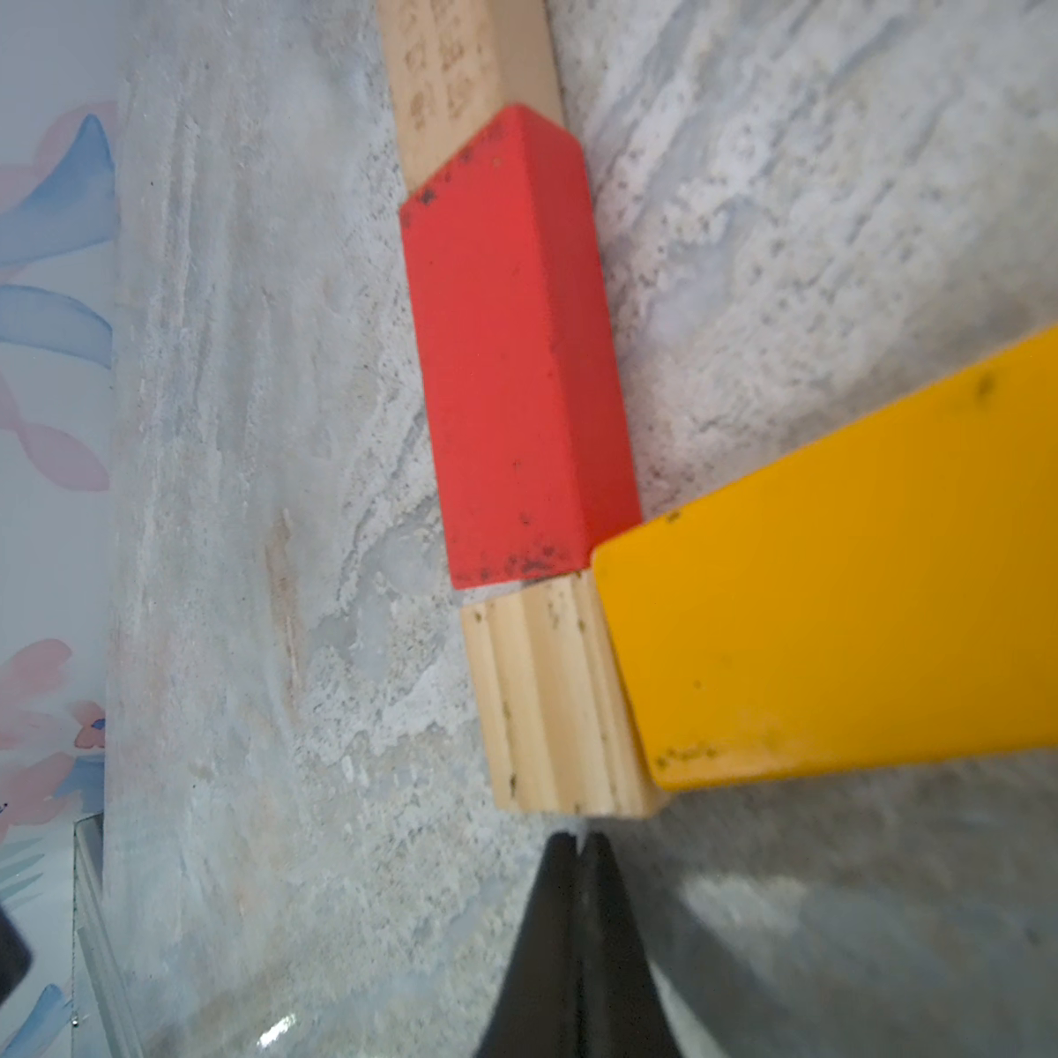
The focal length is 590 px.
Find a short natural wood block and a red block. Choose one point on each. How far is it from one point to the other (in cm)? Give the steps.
Short natural wood block: pixel (566, 762), depth ~ 8.1 cm
Red block: pixel (502, 244), depth ~ 8.3 cm
Offset in the image plane ~ 6.7 cm
Depth offset = 8.3 - 8.1 = 0.2 cm
Total distance = sqrt(offset in the image plane**2 + depth offset**2) = sqrt(6.7**2 + 0.2**2) = 6.7 cm
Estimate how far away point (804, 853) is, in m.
0.075
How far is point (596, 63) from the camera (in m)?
0.089
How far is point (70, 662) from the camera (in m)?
0.374
